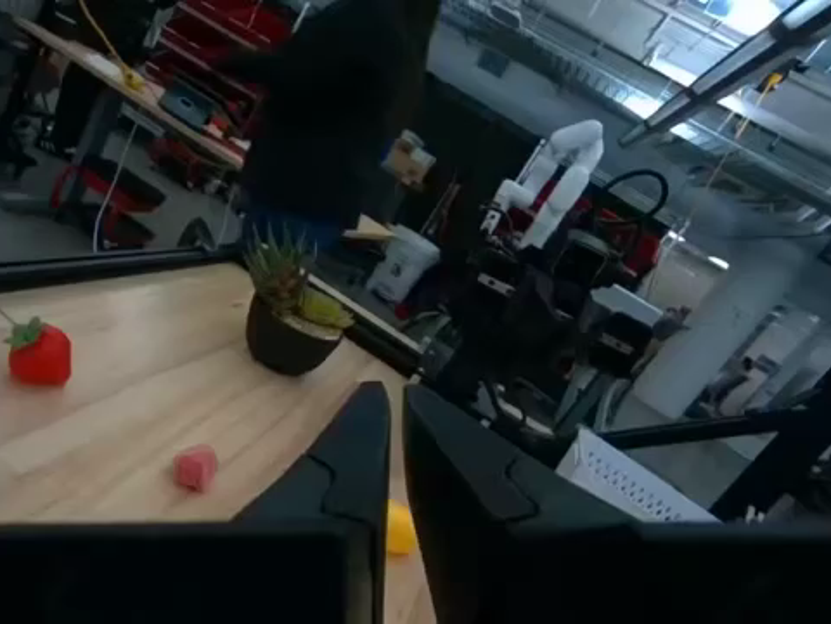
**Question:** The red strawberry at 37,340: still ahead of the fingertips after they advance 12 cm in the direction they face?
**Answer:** yes

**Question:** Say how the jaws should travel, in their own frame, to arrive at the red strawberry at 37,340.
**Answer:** 20.5 cm to the left; 7.9 cm down; 23.0 cm forward

